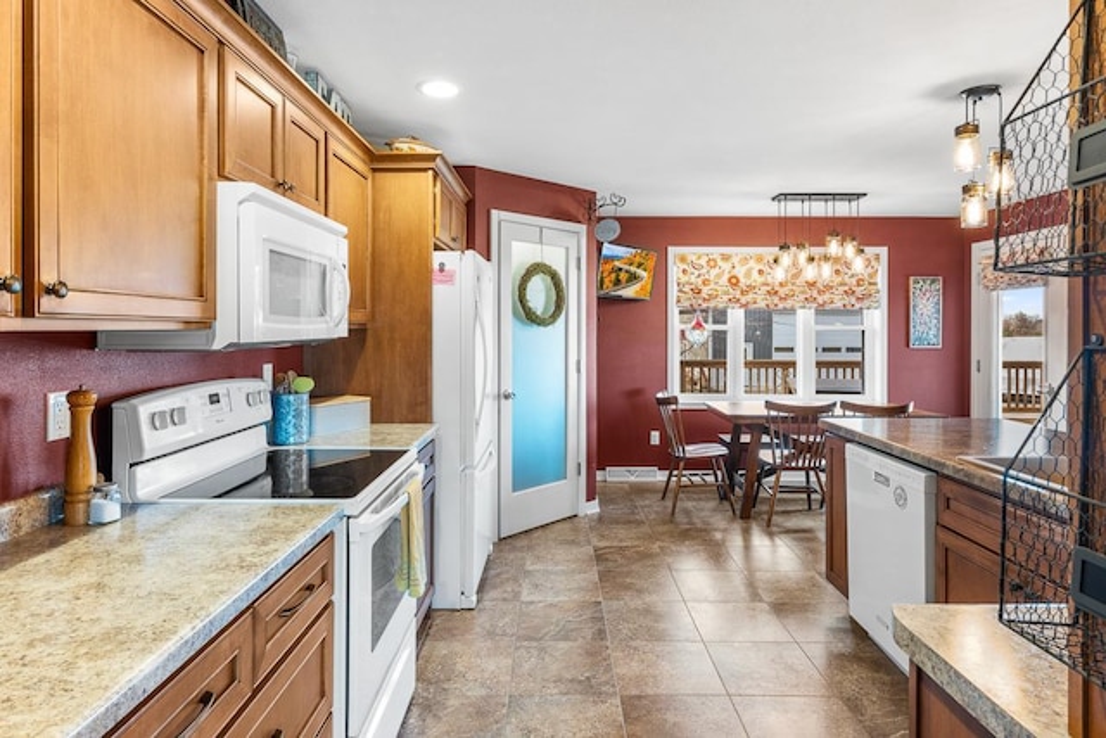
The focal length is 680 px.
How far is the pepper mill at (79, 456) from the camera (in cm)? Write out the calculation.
Edge pixels: (84, 386), (79, 526)
Real size ≈ 31.9 cm
Size in pixels = sqrt((84 - 79)^2 + (526 - 386)^2) = 140 px
Depth = focal length * real size / size in pixels = 680 * 31.9 / 140 = 154.9 cm
